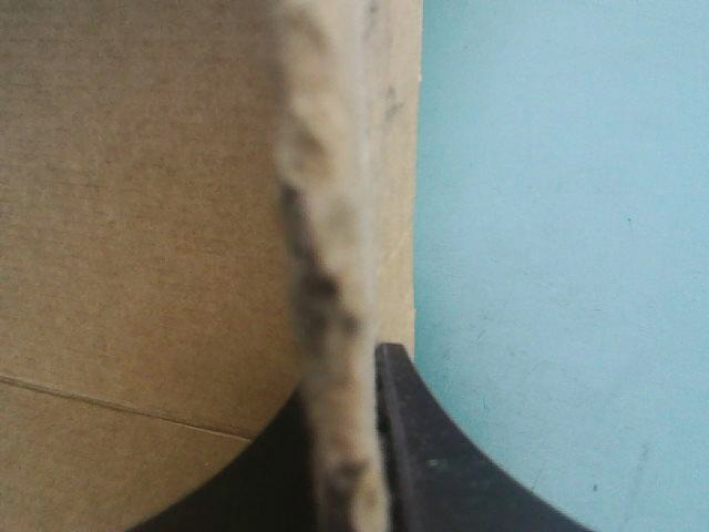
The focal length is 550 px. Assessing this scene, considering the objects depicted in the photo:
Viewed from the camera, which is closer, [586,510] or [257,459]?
[257,459]

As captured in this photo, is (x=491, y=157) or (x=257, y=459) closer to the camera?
(x=257, y=459)

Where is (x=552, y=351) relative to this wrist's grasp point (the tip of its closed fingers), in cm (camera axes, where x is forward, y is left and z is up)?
(23.5, -12.8, -4.0)

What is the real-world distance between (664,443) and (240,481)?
345 mm

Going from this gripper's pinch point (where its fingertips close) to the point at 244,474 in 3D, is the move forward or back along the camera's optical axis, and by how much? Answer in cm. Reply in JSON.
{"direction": "back", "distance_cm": 5.1}

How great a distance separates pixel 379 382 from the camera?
0.100m

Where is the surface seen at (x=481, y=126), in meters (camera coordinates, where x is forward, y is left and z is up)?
(0.409, -0.095, 0.085)

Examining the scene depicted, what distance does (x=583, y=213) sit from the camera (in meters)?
0.379

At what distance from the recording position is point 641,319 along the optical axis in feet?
1.164

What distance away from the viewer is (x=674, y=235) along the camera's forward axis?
36.6 centimetres

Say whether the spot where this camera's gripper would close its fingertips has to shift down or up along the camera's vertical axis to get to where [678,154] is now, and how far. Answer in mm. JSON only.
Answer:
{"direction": "up", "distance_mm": 91}

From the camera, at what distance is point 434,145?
0.410 meters

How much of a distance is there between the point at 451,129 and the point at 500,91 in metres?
0.047

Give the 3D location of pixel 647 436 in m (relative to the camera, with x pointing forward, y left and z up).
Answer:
(0.336, -0.179, -0.119)

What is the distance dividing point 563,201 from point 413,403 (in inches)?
12.87

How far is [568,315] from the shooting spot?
362 mm

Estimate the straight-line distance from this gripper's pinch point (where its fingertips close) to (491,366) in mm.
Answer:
260

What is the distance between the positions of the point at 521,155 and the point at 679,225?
4.43 inches

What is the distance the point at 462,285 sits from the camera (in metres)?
0.379

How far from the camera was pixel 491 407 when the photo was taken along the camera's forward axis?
355 mm

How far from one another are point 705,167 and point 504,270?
15.2 centimetres

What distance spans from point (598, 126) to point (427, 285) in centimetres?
16.8

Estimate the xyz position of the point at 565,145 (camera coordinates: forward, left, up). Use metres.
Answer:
(0.395, -0.152, 0.068)

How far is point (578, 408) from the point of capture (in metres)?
0.346
